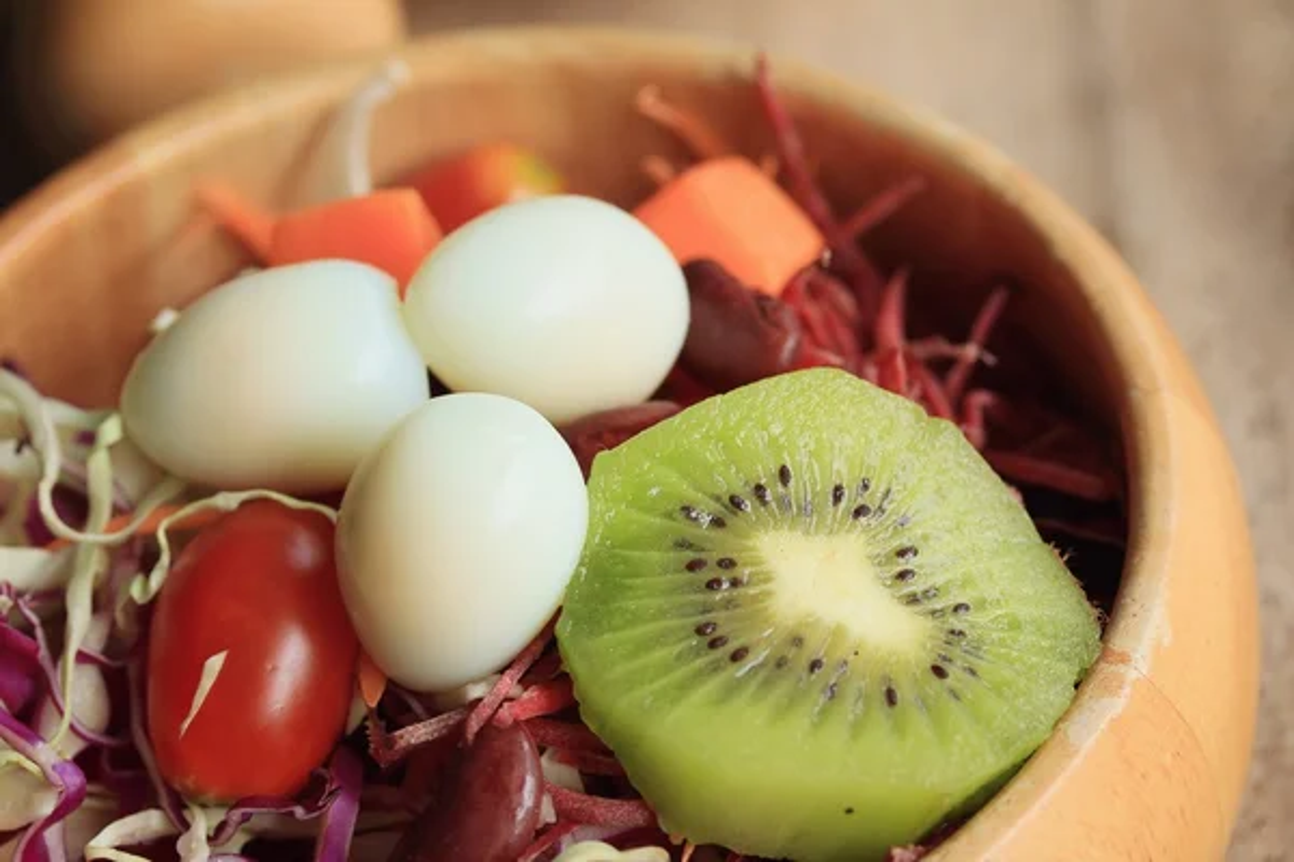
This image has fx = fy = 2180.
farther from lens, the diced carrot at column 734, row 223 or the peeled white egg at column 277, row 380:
The diced carrot
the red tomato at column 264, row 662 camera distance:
202 mm
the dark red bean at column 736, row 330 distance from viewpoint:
222 mm
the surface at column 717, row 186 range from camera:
250 mm
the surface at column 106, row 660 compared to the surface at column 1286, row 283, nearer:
The surface at column 106, row 660
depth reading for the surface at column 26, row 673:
215 mm
